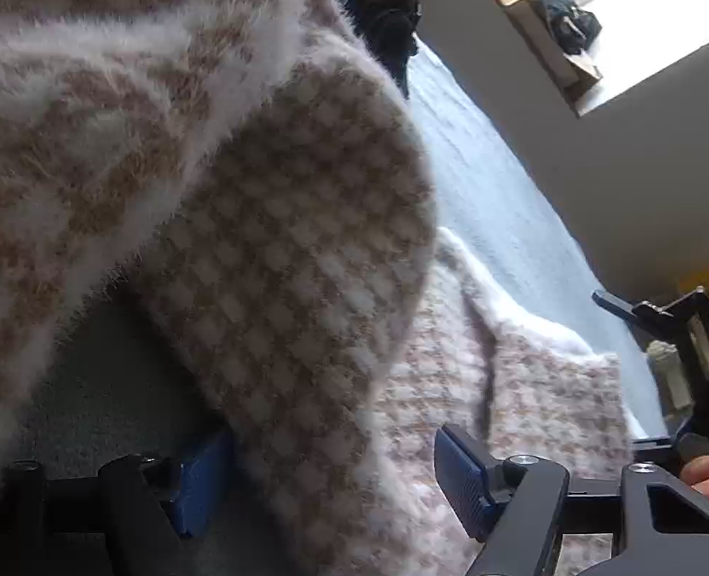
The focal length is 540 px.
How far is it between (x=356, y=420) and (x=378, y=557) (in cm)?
3.8

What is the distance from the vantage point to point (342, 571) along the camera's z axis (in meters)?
0.127

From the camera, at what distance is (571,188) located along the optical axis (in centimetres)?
154.2

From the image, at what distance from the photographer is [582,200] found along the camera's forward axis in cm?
156.0

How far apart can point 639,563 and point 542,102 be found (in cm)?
150.6

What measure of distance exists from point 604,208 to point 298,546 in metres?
1.677

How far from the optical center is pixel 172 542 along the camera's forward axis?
0.236 feet

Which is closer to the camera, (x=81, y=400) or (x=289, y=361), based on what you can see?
(x=81, y=400)

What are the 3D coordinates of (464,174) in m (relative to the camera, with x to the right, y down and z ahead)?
(0.097, -0.100, 0.464)

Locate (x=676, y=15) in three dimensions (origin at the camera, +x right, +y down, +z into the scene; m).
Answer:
(1.030, -0.875, 1.354)

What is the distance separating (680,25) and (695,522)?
1784 mm

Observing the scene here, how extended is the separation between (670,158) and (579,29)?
0.520 meters

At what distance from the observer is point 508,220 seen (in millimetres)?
508

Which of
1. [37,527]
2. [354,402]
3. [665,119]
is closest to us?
[37,527]

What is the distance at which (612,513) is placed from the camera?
90 millimetres

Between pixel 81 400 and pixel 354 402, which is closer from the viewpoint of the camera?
pixel 81 400

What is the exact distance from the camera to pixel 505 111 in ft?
4.615

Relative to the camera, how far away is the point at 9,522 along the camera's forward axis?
69mm

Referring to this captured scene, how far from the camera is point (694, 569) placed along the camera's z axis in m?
0.059

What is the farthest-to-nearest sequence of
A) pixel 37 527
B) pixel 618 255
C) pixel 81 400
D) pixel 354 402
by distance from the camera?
1. pixel 618 255
2. pixel 354 402
3. pixel 81 400
4. pixel 37 527

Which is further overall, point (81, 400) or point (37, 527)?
point (81, 400)

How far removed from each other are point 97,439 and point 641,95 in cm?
161.5

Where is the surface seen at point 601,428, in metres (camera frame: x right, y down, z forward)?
(0.110, 0.061, 0.218)
